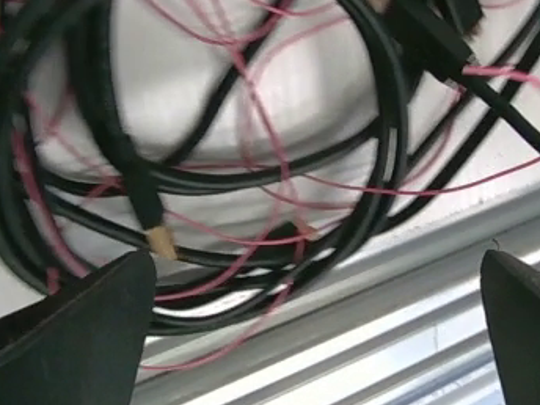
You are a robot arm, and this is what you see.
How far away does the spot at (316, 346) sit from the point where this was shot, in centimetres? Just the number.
28.0

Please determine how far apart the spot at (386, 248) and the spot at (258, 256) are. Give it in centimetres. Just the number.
7.3

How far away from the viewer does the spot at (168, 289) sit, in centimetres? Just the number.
22.5

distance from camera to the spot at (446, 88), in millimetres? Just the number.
248

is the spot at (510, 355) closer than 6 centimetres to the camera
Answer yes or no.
no

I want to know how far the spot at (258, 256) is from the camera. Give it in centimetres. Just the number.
22.8

